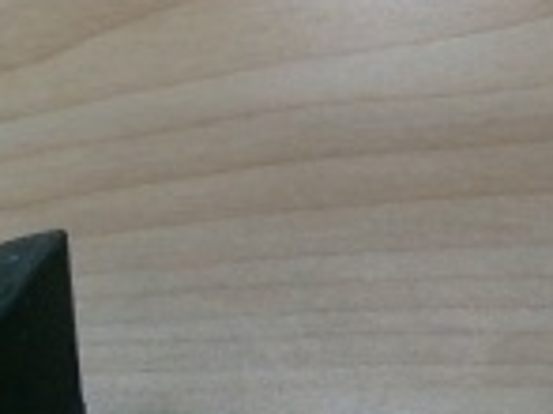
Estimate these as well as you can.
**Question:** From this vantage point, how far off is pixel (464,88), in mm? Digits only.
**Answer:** 142

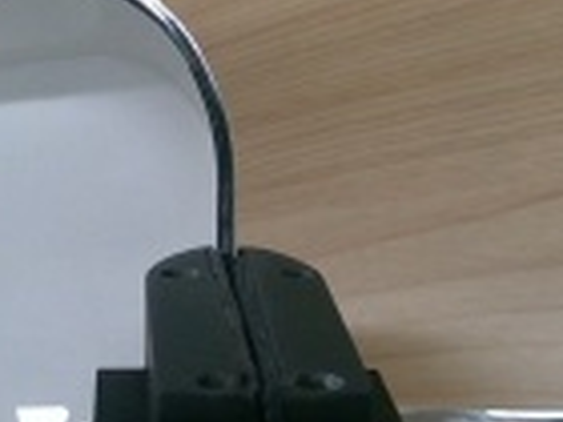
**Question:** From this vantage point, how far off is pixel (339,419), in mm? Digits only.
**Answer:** 75

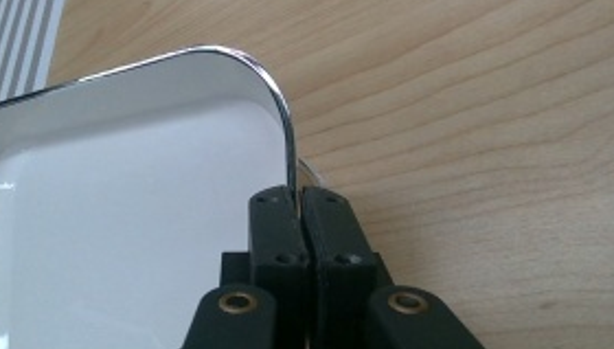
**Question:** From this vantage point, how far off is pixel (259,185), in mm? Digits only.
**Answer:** 145

